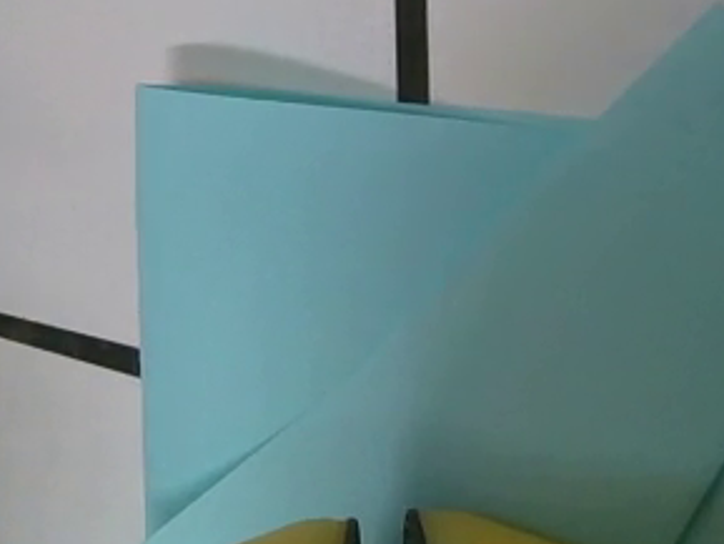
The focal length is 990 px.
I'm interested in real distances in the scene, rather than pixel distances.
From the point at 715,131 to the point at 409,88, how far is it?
0.030 m

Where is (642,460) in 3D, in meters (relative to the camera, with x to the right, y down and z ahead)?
(0.023, 0.015, 0.081)

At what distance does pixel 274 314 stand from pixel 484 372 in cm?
2.8

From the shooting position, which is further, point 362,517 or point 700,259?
point 362,517

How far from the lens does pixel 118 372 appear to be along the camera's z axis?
0.134 meters

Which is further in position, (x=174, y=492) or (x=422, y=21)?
(x=174, y=492)

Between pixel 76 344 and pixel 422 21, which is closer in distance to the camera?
pixel 422 21

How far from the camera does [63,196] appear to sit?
0.138 metres

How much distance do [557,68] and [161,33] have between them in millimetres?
55

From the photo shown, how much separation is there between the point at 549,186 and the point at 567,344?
0.044ft

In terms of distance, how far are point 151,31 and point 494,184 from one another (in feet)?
0.176

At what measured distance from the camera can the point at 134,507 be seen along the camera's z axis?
0.137 metres

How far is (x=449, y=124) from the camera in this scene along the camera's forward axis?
89 mm

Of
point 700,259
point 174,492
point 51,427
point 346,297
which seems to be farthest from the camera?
point 51,427

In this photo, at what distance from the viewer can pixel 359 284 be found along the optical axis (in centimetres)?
9.9

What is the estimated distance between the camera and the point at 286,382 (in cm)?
10.7

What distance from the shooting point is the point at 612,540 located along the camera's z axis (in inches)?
3.30

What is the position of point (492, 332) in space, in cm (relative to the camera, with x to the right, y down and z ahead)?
(1.2, 0.5, 8.9)

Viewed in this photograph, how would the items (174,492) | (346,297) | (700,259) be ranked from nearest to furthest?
(700,259) < (346,297) < (174,492)

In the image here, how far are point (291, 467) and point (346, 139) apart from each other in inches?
1.41

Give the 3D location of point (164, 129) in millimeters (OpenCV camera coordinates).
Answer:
(-24, -17, 117)

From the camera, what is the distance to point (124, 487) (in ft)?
0.451

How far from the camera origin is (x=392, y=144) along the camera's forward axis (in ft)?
0.307
